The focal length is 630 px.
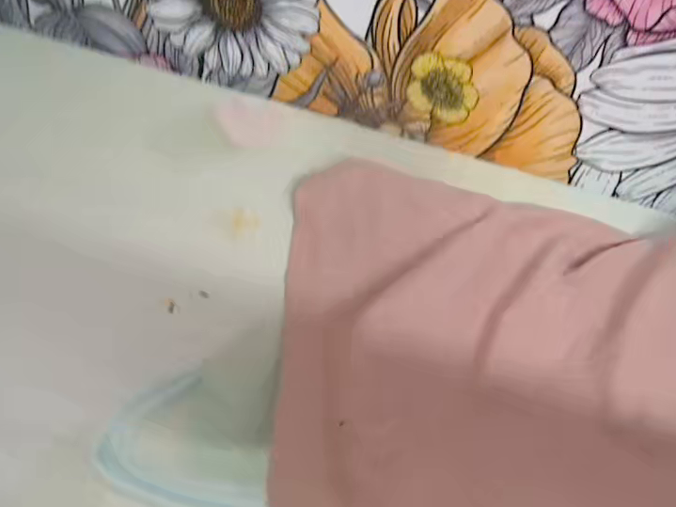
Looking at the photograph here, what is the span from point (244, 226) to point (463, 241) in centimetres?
15.1

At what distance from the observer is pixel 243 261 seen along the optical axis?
0.422 m

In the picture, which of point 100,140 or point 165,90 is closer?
point 100,140

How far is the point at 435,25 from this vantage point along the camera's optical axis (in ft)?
1.551

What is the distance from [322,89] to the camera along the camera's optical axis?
1.735ft

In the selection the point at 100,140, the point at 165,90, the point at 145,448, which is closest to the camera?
the point at 145,448

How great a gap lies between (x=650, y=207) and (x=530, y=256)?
187 millimetres

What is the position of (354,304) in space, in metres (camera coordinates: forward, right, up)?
(0.404, 0.013, -0.031)

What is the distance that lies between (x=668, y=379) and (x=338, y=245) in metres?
0.243

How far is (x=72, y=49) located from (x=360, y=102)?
21.5cm

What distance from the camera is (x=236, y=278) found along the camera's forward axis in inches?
16.24

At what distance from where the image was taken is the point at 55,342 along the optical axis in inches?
14.42

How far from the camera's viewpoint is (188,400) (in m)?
0.358

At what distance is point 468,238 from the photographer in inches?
17.70

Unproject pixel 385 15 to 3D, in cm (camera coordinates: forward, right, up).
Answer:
(47.5, 3.7, 16.1)

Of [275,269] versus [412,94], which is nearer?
[275,269]

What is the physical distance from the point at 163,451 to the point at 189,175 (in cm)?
18.9

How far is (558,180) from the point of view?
55.3 centimetres

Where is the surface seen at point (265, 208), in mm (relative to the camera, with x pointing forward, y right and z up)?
(452, -47, 28)

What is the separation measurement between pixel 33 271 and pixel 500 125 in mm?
354

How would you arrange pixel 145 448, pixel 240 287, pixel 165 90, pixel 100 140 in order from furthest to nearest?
pixel 165 90, pixel 100 140, pixel 240 287, pixel 145 448

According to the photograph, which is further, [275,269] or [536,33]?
[536,33]

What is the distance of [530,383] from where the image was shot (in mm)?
388
